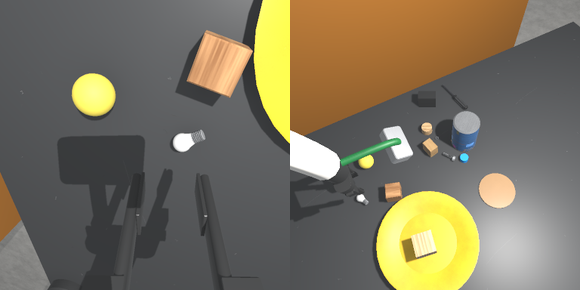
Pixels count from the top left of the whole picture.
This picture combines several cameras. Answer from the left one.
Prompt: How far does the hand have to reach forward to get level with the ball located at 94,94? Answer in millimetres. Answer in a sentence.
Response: The approach-axis offset between the TCP and the ball located at 94,94 is 82 mm.

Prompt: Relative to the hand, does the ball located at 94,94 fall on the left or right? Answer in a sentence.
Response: For alignment with the ball located at 94,94, the direction of travel is left.

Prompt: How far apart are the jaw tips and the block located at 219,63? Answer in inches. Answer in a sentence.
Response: The block located at 219,63 sits 4.0 in from the gripper's fingertips.

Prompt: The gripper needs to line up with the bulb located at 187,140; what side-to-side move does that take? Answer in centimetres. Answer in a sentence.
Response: Centering the tool tip on the bulb located at 187,140 calls for a sideways translation of 1.9 cm right.

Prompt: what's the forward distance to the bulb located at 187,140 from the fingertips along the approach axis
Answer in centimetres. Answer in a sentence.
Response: The remaining forward travel before the fingers are even with the bulb located at 187,140 is 8.5 cm.

